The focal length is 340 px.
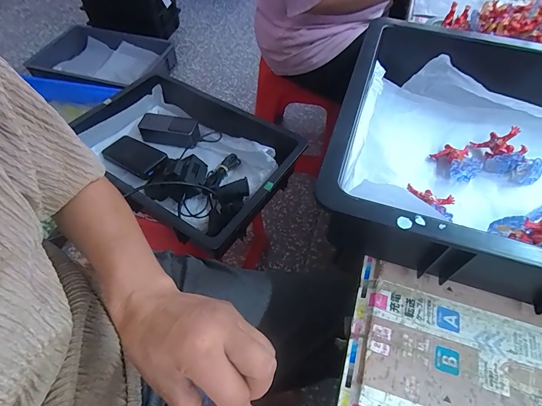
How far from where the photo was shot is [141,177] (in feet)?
2.281

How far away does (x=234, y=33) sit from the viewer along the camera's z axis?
200.9 cm

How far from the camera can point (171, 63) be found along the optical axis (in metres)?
1.782

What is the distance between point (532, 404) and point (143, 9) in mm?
2177

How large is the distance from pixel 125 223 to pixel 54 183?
7.3cm

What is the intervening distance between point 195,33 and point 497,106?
1982 millimetres

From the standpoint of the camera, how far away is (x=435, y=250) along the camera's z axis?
31.1 centimetres

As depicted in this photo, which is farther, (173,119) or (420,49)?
(173,119)

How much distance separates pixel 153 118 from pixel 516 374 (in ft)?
2.557

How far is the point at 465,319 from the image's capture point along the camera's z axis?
305 mm

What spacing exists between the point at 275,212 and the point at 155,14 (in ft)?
4.577

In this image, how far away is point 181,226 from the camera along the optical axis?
1.887 feet

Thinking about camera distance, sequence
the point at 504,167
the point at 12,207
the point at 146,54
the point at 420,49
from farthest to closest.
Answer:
1. the point at 146,54
2. the point at 420,49
3. the point at 504,167
4. the point at 12,207

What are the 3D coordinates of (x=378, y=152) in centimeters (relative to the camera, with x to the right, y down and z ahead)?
(13.0, -6.1, 40.6)

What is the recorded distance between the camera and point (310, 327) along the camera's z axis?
1.445 ft

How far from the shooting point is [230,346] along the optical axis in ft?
0.749

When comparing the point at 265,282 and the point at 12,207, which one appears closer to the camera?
the point at 12,207

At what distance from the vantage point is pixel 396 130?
16.89 inches

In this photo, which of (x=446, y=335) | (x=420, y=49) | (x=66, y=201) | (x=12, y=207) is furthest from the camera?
(x=420, y=49)

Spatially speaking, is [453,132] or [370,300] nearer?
[370,300]

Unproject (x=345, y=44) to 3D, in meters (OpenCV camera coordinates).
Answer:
(0.186, -0.398, 0.843)

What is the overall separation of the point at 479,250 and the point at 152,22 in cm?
207.2

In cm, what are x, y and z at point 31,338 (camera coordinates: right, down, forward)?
(-15.9, 9.0, 22.3)
